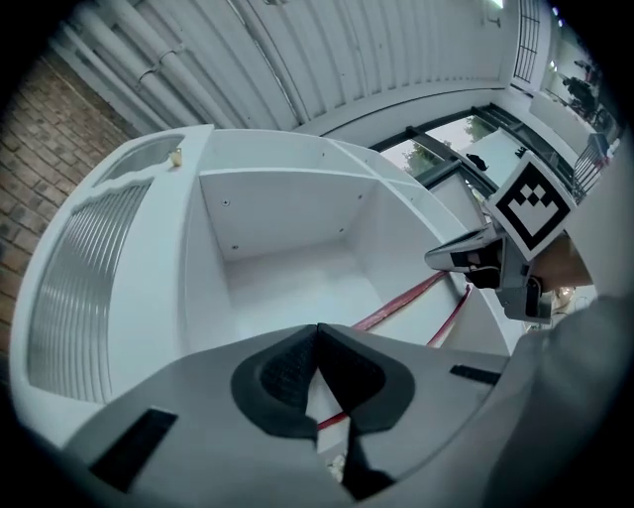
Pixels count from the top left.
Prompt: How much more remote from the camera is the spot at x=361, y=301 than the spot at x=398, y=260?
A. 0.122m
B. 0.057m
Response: B

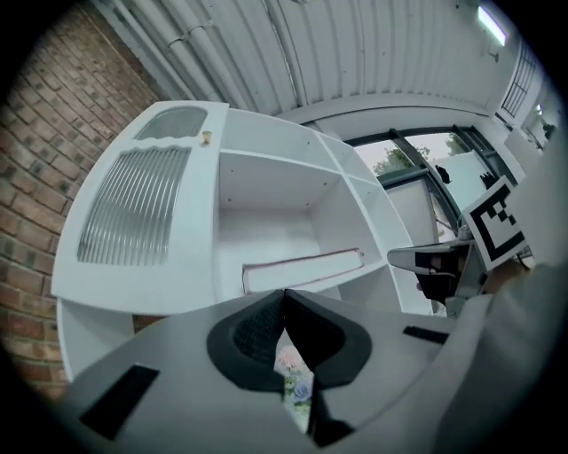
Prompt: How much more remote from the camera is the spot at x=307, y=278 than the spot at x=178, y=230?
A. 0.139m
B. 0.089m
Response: B

